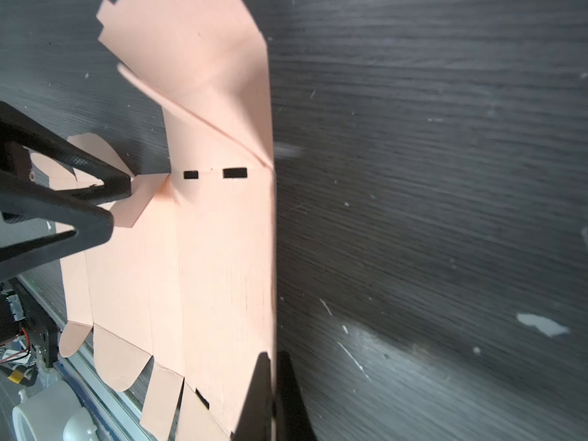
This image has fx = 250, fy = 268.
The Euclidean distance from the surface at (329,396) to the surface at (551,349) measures 9.4 cm.
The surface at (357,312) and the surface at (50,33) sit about 33.7 cm from each other.
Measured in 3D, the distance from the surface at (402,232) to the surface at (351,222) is 2.2 cm.
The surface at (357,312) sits 12.2 cm from the camera.
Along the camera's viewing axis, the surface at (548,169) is 8.9 cm out.
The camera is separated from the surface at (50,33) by 20.9 cm.
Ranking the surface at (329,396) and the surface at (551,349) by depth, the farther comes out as the surface at (329,396).
